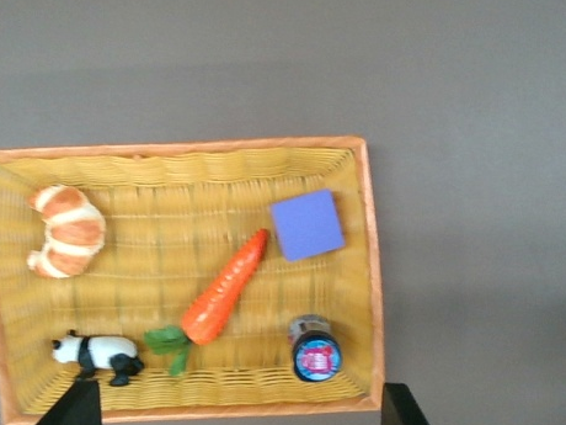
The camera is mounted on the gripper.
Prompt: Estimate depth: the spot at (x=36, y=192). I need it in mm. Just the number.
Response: 505

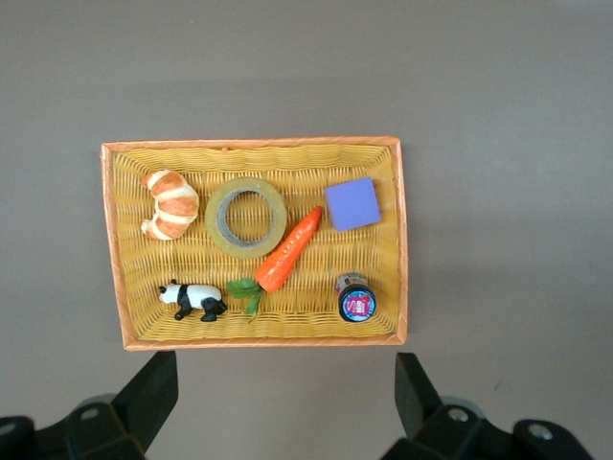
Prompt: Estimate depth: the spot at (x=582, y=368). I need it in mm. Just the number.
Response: 591

